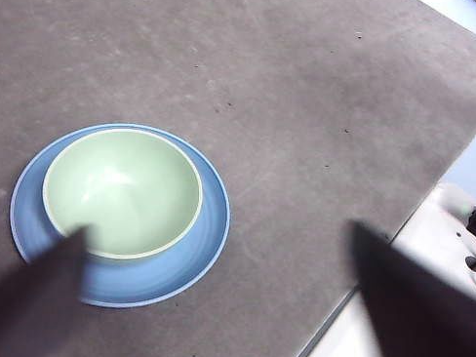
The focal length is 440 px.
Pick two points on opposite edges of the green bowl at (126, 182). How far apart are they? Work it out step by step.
Real span ≈ 14.2 cm
Edge pixels: (43, 194), (202, 194)
Span in pixels = 202 - 43 = 159 px
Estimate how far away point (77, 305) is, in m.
0.099
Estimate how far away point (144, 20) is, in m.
0.666
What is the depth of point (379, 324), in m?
0.087
